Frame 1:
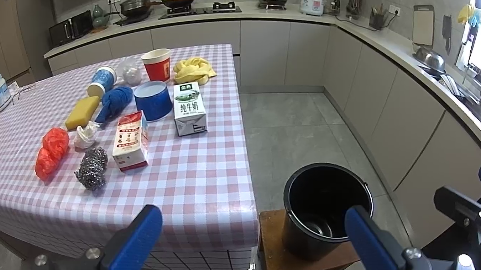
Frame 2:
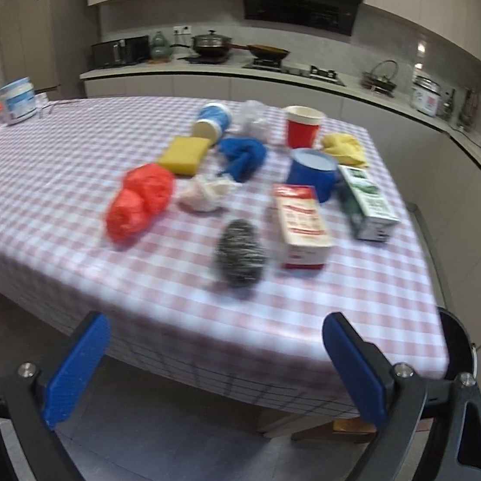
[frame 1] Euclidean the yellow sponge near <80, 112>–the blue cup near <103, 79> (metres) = 0.119
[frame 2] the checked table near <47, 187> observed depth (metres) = 0.384
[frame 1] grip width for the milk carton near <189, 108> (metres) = 0.055
